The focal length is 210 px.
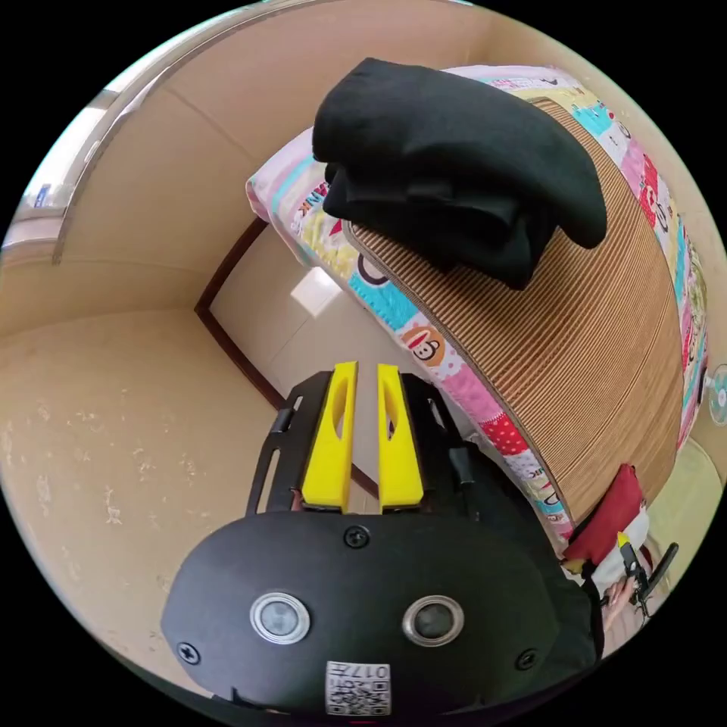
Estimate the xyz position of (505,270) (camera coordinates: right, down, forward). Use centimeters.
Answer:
(11.6, -8.3, 14.5)

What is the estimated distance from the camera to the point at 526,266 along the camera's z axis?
132mm

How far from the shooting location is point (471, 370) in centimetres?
28.6

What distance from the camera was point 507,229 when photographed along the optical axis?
12.3cm

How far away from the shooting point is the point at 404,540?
0.045m

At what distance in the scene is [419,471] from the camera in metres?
0.069

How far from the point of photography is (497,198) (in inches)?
4.37

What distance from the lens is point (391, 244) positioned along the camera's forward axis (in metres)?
0.250

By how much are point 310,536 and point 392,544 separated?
2.2 centimetres

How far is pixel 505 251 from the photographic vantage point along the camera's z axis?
13.7 cm

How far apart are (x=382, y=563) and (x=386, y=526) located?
1.0cm

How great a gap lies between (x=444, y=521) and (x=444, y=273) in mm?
269

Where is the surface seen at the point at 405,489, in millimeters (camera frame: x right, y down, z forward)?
(13, 39, 64)

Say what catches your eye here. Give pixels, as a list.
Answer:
- pale floor [303, 344]
- red long sleeve [609, 515]
- folded black garment [454, 163]
- patterned sheet [394, 303]
- bamboo mat [606, 341]
